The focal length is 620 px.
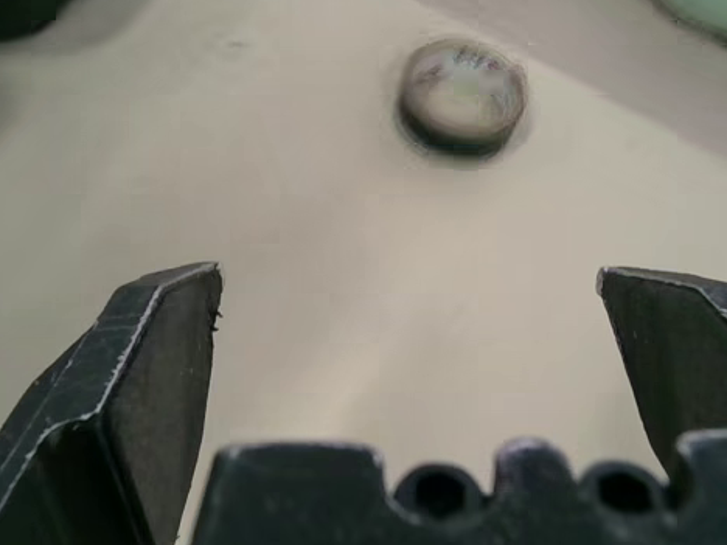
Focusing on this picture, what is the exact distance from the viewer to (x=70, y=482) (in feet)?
0.19

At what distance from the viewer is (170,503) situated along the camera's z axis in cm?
7.2

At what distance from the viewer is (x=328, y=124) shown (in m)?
0.24

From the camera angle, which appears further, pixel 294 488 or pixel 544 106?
pixel 544 106

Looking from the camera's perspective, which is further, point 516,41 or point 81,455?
point 516,41

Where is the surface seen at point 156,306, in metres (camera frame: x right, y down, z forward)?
(-0.025, 0.004, 0.075)

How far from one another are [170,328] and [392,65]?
0.725 feet

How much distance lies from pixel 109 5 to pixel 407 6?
0.443 ft

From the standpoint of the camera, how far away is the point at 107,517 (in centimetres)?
6.4

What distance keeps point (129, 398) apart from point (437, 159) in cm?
19.8

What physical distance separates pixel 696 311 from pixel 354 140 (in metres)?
0.18

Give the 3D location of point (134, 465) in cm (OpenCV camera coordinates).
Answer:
(-2.4, 2.0, 6.4)

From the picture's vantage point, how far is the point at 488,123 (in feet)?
0.80

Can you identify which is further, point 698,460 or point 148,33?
point 148,33

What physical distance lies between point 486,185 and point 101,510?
205 mm

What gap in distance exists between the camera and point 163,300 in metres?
0.08

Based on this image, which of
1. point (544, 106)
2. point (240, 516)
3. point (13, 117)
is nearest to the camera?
point (240, 516)

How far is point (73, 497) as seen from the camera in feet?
0.20

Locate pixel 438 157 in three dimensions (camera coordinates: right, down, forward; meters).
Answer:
(0.031, -0.047, 0.246)

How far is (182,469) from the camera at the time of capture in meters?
0.08

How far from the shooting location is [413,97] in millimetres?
246

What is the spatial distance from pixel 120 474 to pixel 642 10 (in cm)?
36.1

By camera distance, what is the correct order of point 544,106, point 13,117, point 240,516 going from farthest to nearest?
1. point 544,106
2. point 13,117
3. point 240,516
